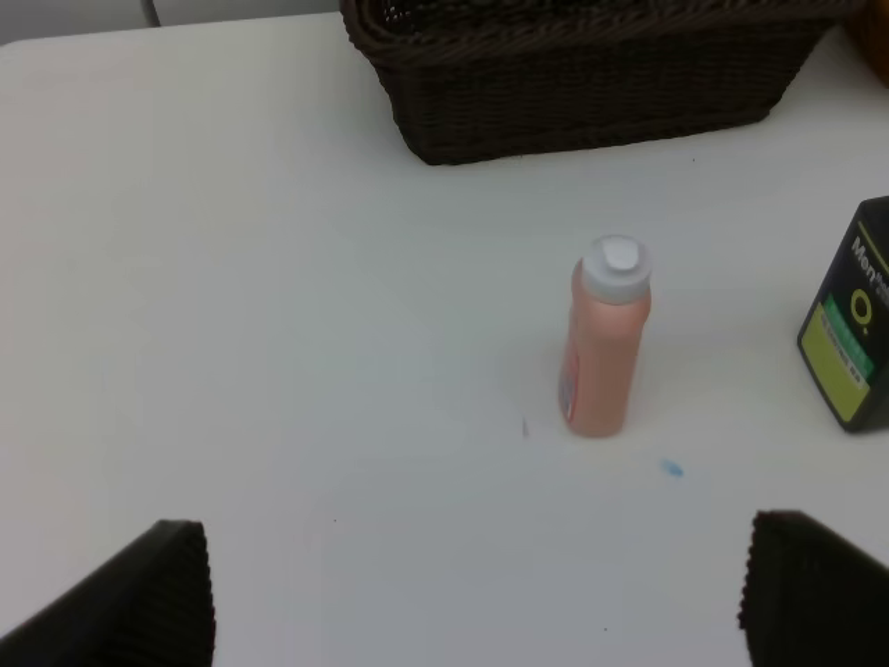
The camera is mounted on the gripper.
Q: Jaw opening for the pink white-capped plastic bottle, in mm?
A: roughly 31 mm
